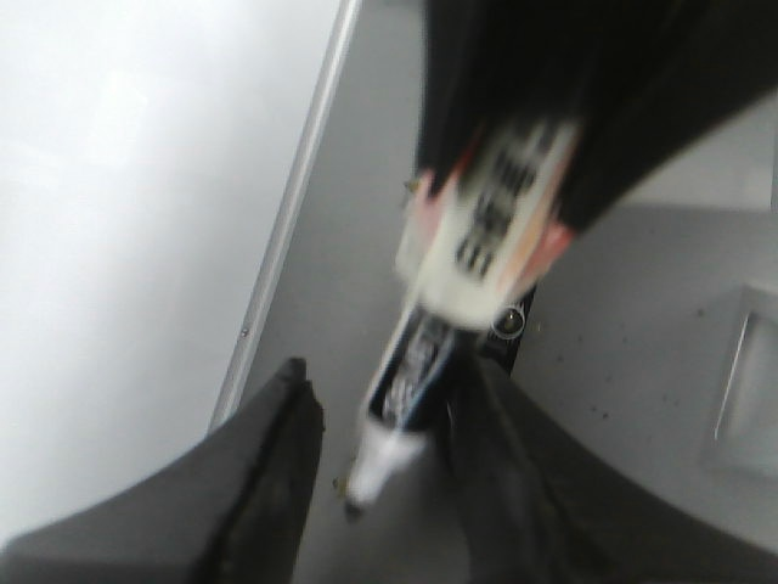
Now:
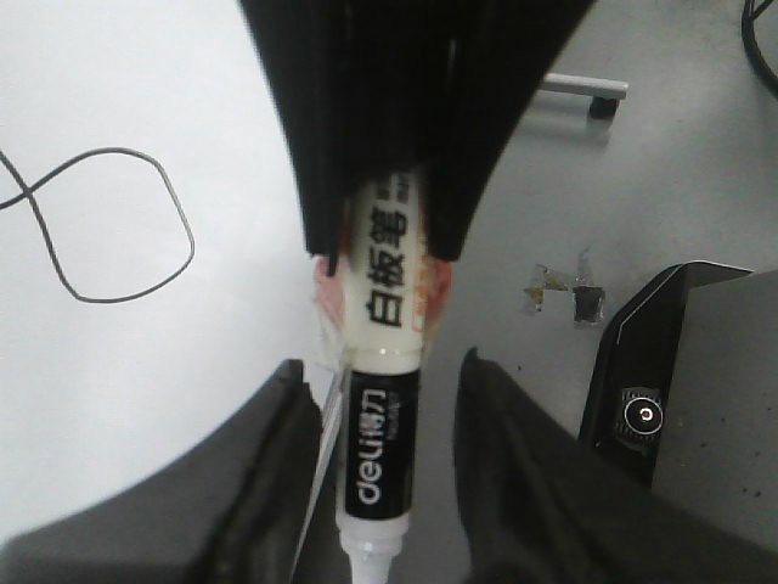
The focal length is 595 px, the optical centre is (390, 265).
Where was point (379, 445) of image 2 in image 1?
moved
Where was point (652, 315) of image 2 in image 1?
hidden
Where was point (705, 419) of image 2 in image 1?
[564, 334]
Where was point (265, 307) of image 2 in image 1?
[147, 309]
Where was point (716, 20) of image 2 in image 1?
out of view
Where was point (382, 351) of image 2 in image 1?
moved
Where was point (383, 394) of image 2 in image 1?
moved
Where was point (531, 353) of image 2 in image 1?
hidden
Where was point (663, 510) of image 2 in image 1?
on the gripper
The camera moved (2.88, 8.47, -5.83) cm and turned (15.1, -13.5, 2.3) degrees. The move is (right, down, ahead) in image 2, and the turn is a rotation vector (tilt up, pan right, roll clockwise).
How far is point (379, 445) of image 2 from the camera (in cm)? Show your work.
In image 1: it moved, so can't triangulate
Estimated depth ≈ 11.0 cm
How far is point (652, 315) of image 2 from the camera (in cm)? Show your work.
In image 1: hidden, so can't triangulate
Estimated depth ≈ 93.6 cm
